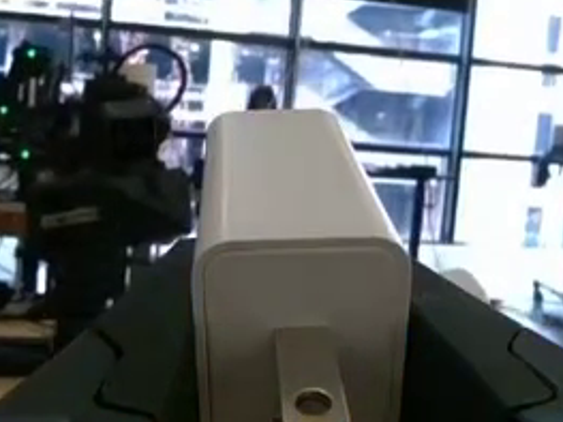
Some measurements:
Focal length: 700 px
what is distance between point (416, 204) and the metal prong near (302, 420)
No need to be exact. Write numbers in words. -> Four hundred forty-eight centimetres.
dist point (384, 18) to point (155, 318)? No need to be exact. Write numbers in words. -> Four hundred fifty-eight centimetres.
Of point (519, 238) and the white adapter near (296, 294), which one is farther from the camera? -> Point (519, 238).
Can you estimate how far point (519, 238) is from the white adapter near (296, 294)? No need to be exact. Write numbers in words. -> Four hundred eighty centimetres.
Which is further into the scene, point (416, 204) or the metal prong near (302, 420)? -> Point (416, 204).
what is distance of point (277, 146) to the camera
No need to be exact. Write numbers in words. -> Ten centimetres.
distance camera point (155, 318)
No need to be exact. Write numbers in words. -> Eight centimetres.
